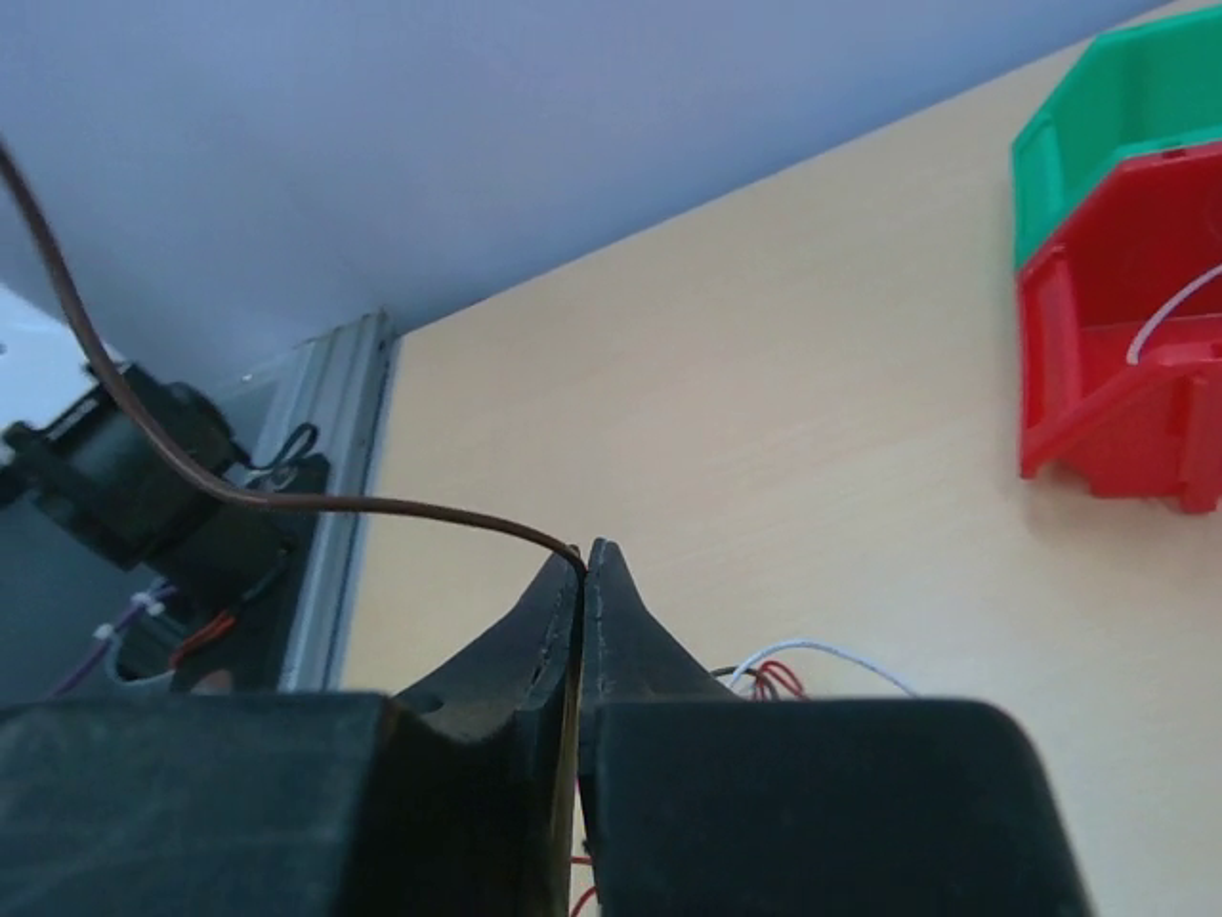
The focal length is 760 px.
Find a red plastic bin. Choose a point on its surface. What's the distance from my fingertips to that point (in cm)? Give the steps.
Where the fingertips would meet: pixel (588, 562), depth ≈ 14.9 cm
Red plastic bin: pixel (1135, 428), depth ≈ 24.9 cm
Forward = object depth - fingertip depth = 24.9 - 14.9 = 10.0 cm
Right of the fingertips ≈ 17.9 cm
Down from the fingertips ≈ -3.1 cm
Straight-line distance = √(forward² + right² + down²) = √(10.0² + 17.9² + (-3.1)²) = 20.7 cm
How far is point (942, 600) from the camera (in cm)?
28.3
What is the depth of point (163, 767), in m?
0.032
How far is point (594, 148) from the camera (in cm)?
59.1
